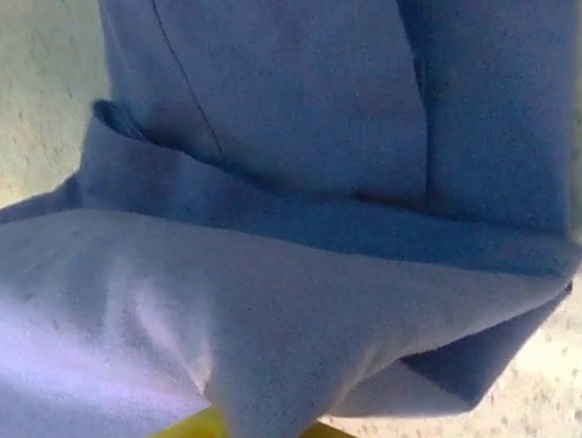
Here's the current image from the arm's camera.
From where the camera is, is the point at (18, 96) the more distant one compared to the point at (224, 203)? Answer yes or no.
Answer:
Yes.
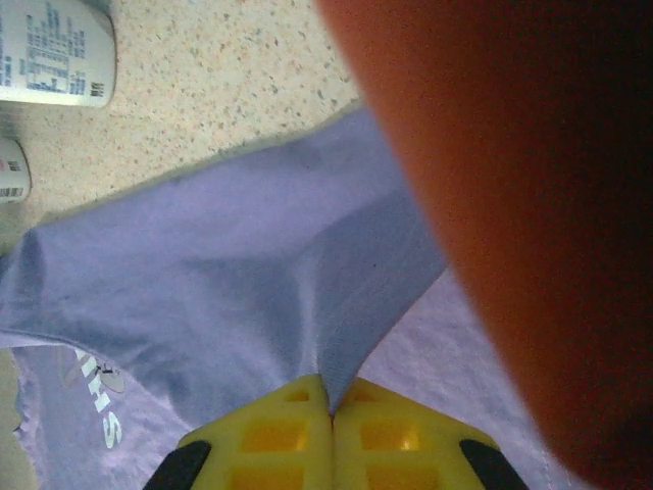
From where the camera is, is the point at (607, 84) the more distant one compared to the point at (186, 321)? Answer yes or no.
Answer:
No.
